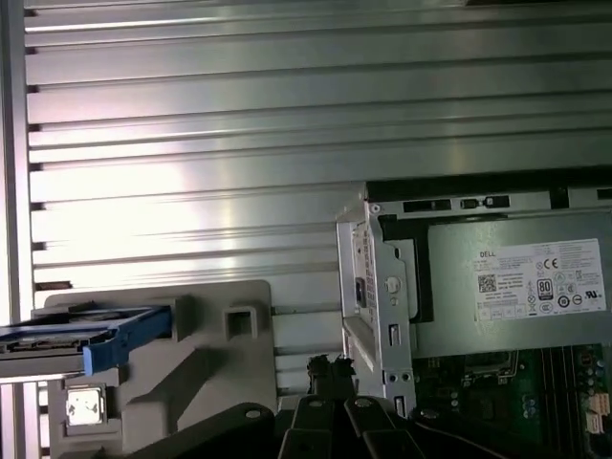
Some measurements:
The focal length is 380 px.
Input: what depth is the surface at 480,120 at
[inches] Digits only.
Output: 15.1
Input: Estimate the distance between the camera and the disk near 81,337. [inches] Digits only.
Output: 8.8
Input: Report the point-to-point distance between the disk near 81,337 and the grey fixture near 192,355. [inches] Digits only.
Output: 5.1
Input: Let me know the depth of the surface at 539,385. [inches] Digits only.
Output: 13.9
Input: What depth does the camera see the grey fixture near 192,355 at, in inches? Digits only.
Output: 13.4
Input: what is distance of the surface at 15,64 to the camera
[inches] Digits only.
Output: 14.9
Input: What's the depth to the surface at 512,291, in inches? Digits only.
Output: 8.6
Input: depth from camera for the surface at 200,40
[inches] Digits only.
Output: 15.1
